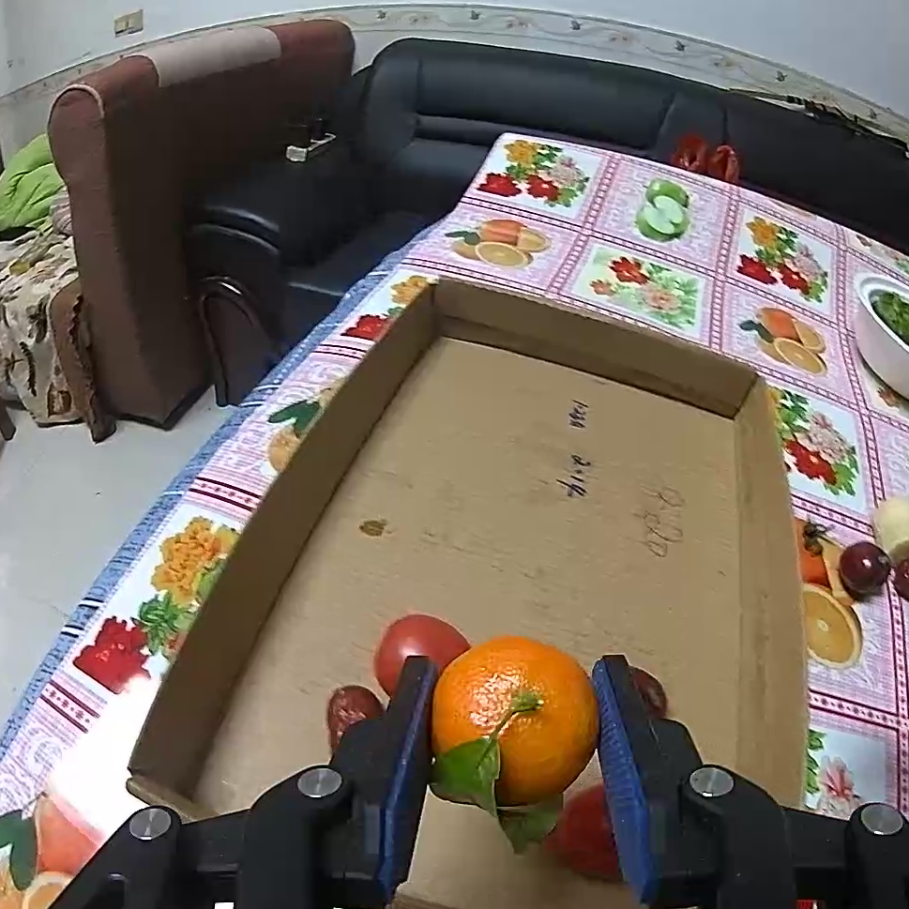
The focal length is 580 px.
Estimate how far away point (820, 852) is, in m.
0.065
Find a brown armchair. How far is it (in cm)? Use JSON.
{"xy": [179, 113], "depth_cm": 83.0}
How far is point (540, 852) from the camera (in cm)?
17.1
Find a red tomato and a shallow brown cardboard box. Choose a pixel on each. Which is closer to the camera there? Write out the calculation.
Red tomato: at (414, 634), depth ≈ 18.5 cm
Shallow brown cardboard box: at (576, 481), depth ≈ 27.9 cm
Comparison: 18.5 < 27.9
Closer to the camera: red tomato
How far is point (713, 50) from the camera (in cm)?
113.6
